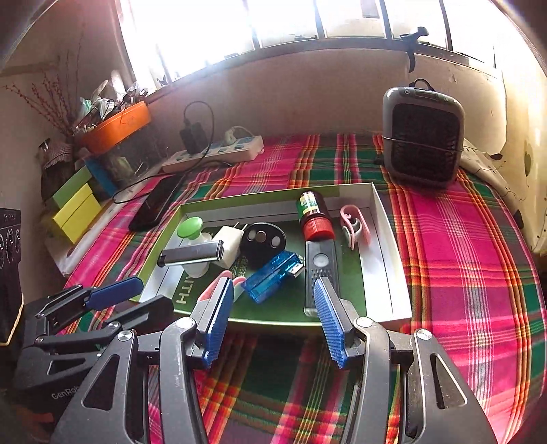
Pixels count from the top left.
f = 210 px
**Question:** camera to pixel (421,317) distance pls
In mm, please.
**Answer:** Approximately 129 millimetres.

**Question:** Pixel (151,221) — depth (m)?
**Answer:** 0.305 metres, roughly.

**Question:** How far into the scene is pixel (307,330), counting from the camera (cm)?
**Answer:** Depth: 12.9 centimetres.

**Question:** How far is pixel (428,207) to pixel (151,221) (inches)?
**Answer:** My estimate is 16.0 inches.

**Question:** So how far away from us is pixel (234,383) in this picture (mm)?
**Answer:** About 129 millimetres from the camera.

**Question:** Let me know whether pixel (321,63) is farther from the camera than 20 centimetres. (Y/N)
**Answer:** Y

